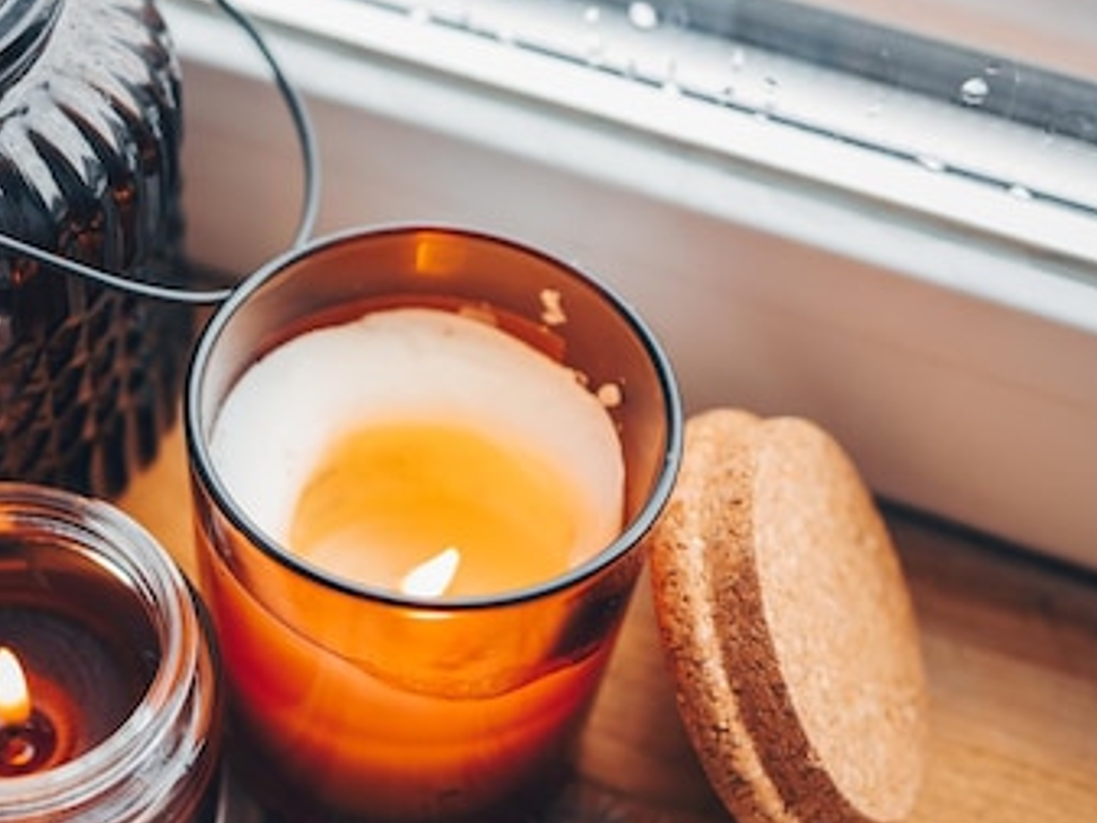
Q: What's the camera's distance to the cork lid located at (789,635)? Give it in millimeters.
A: 466 millimeters
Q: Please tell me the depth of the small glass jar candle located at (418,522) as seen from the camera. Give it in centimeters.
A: 50.3 centimeters
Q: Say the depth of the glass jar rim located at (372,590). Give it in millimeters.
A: 437 millimeters
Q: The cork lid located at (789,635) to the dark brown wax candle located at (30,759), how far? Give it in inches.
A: 5.0 inches
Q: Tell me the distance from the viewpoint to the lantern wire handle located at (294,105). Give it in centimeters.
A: 50.0 centimeters
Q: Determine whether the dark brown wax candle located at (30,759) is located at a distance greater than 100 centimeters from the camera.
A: no
